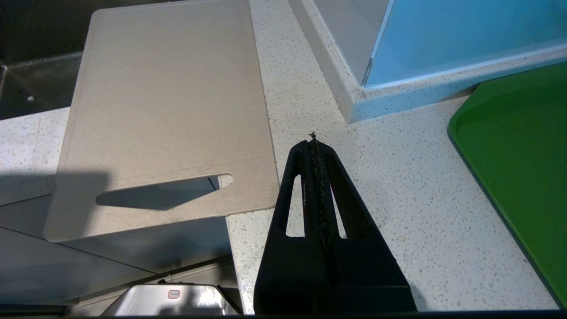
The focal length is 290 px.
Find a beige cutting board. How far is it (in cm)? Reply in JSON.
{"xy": [168, 123], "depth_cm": 36.8}
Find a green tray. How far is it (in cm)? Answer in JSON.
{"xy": [508, 122], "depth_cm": 36.5}
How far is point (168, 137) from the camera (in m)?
0.357
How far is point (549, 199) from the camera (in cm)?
31.3
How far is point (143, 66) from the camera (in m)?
0.416
